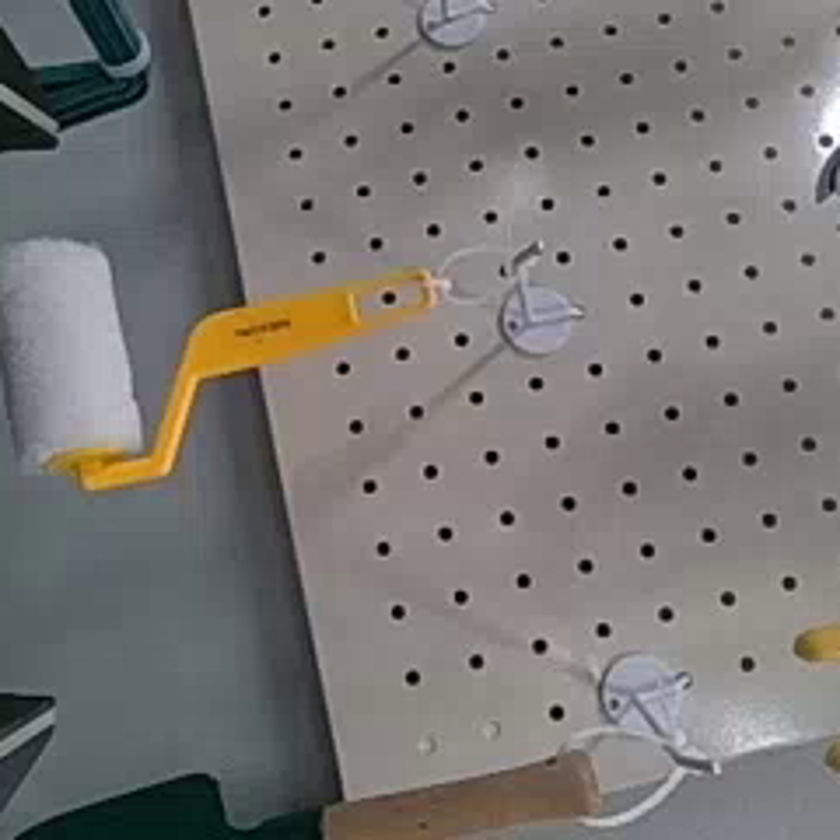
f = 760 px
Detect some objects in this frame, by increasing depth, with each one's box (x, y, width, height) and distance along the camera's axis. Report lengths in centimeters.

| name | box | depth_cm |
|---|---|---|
| white pegboard hook | [598, 654, 120, 120] | 32.8 |
| white pegboard hook | [497, 242, 87, 115] | 36.1 |

